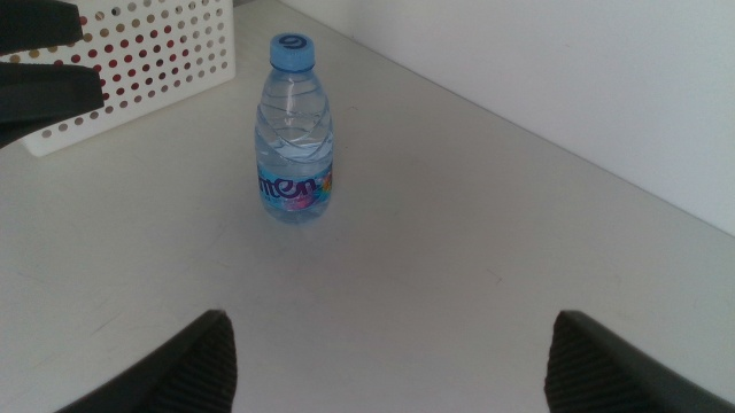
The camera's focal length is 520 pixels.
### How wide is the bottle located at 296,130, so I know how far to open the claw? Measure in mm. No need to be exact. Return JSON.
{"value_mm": 62}

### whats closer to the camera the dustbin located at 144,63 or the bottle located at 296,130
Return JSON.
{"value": "bottle"}

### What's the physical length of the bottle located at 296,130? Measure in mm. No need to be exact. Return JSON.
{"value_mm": 160}

